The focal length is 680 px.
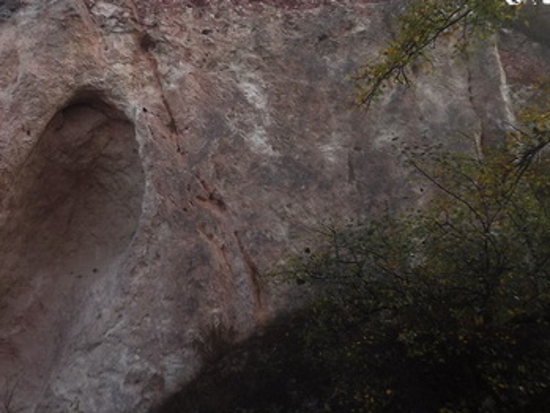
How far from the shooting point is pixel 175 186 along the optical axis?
1089 centimetres

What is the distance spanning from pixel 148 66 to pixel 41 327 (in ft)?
15.6

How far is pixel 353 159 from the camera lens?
1200 centimetres

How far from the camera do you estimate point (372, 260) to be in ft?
26.5

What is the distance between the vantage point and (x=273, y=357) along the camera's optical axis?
977 centimetres

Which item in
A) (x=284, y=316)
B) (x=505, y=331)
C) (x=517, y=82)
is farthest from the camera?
(x=517, y=82)

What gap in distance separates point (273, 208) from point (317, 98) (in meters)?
2.37

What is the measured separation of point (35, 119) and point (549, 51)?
39.3 feet

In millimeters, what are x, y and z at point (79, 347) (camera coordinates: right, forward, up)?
(-3042, 10352, -2181)

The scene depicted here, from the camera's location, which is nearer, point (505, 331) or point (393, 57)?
point (505, 331)

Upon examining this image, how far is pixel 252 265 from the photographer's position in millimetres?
10839

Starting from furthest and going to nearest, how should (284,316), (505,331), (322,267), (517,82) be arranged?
(517,82) > (284,316) > (322,267) > (505,331)

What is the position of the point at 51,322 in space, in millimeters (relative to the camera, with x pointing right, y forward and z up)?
(-3706, 10957, -1909)

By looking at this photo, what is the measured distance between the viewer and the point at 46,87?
34.6 ft

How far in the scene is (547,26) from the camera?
1677 cm

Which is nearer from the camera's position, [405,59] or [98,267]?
[405,59]

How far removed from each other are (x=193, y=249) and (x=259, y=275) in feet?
3.69

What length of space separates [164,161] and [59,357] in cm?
355

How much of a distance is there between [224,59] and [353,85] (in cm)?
244

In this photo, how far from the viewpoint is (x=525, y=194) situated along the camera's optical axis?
28.0 ft

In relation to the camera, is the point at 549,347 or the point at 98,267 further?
the point at 98,267

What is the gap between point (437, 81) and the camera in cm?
1278

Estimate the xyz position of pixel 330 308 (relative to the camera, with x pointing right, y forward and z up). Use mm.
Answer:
(618, 8053, -1169)
